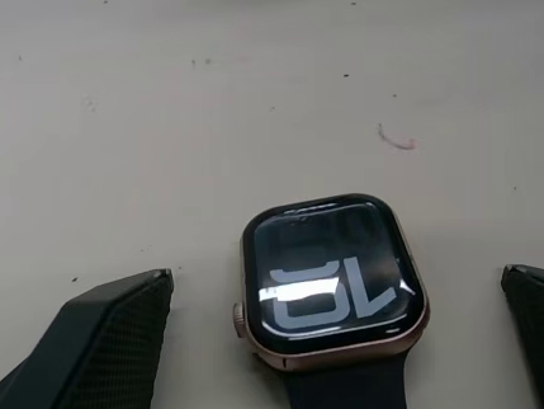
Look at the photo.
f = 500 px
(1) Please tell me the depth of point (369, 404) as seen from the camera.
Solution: about 8.2 centimetres
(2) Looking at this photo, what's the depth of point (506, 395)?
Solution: about 8.8 centimetres
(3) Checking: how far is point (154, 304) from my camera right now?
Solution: about 9.3 centimetres
